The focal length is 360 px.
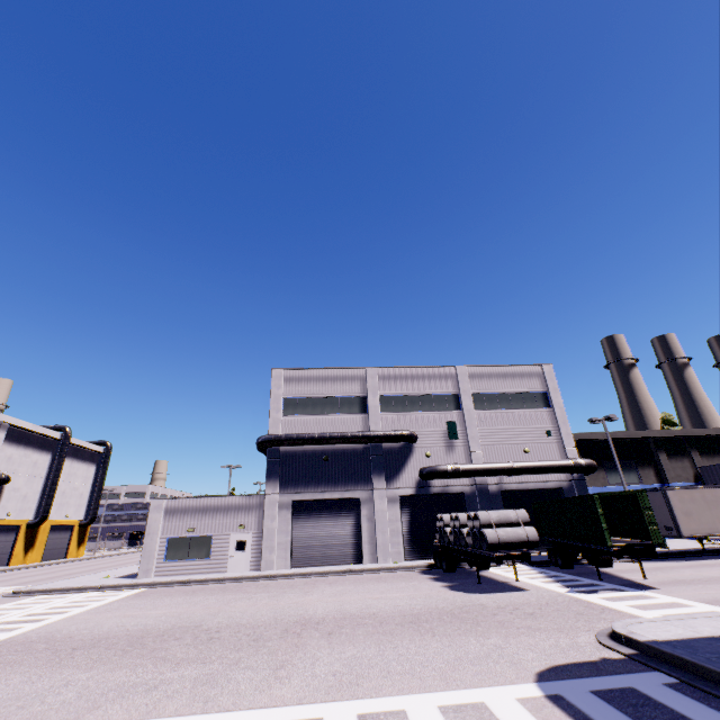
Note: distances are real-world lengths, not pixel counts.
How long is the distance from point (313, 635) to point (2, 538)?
170 feet

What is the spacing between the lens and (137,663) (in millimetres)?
9094

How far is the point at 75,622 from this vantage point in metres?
13.8

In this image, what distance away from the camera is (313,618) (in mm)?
12562

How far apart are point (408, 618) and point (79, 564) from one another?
50.2 meters

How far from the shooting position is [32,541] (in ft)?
146

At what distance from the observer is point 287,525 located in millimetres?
25906

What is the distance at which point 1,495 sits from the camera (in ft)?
134

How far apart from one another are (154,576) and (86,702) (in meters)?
20.5

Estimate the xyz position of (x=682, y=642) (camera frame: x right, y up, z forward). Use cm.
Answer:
(694, -609, 775)

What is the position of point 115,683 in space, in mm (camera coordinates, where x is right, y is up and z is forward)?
(-5384, -7117, 7922)

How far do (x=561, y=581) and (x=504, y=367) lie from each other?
1871 centimetres

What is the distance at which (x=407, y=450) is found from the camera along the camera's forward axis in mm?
28750

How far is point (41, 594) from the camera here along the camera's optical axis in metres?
20.9

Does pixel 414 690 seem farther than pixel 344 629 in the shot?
No

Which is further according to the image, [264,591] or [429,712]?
[264,591]

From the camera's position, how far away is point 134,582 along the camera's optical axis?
22.3m

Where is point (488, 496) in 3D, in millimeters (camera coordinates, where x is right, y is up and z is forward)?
(9851, -10453, 27531)

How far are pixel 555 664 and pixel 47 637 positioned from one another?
50.4 ft

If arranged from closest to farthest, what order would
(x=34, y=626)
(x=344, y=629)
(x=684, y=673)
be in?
(x=684, y=673) → (x=344, y=629) → (x=34, y=626)

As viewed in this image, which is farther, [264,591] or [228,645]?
[264,591]

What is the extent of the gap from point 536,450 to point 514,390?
5.22 m

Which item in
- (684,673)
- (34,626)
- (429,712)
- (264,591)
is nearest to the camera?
(429,712)
